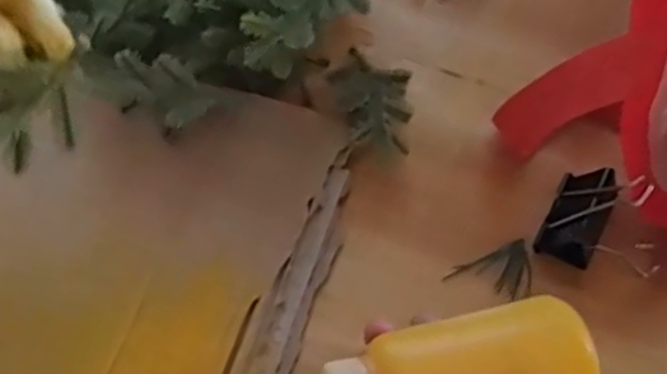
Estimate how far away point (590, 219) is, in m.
0.342
